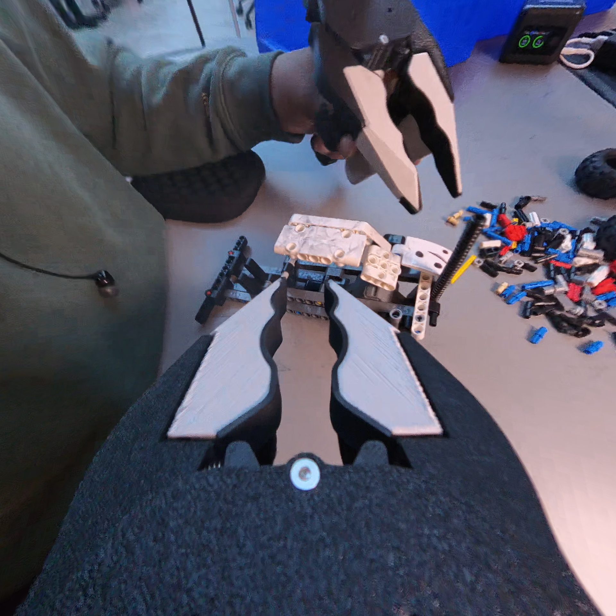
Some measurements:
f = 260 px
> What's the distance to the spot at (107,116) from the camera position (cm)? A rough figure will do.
27
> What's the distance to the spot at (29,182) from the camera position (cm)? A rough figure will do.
17
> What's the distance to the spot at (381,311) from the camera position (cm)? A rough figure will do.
17
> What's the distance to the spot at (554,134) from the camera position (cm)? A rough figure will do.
32
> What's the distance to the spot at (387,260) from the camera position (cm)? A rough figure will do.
16
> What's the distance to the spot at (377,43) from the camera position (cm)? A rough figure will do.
17
